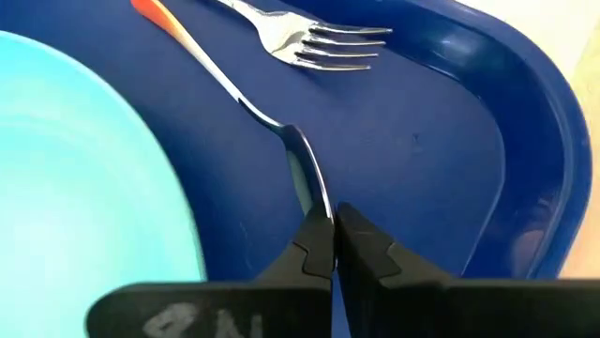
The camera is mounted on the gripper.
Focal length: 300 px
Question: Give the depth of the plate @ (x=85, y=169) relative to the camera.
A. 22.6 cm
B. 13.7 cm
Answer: B

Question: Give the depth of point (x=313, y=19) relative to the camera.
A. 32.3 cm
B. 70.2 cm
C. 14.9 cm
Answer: C

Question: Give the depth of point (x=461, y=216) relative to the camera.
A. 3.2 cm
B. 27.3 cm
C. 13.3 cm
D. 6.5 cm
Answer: C

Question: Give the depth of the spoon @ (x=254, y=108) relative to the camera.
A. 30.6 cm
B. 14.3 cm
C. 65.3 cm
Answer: B

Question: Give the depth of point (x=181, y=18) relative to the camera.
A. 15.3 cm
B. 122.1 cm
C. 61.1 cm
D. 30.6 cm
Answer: A

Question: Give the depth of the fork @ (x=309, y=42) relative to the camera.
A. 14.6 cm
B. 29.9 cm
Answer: A

